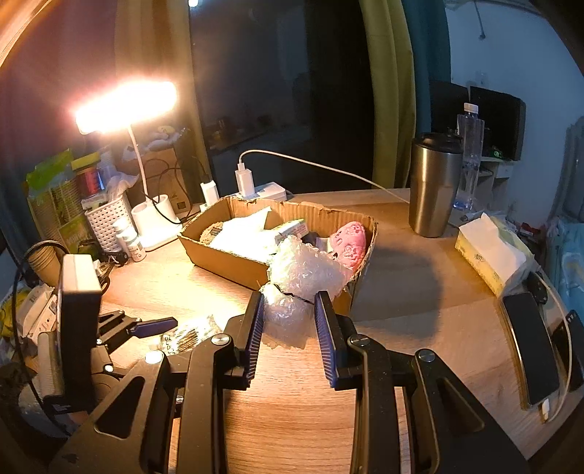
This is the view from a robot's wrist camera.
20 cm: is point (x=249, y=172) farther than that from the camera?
yes
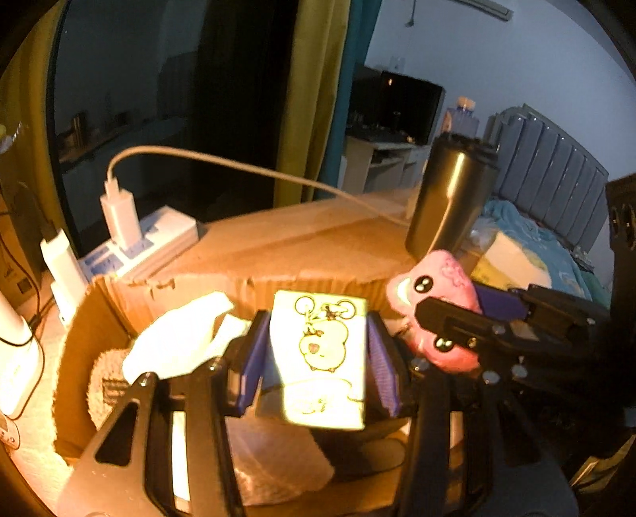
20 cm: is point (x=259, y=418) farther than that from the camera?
no
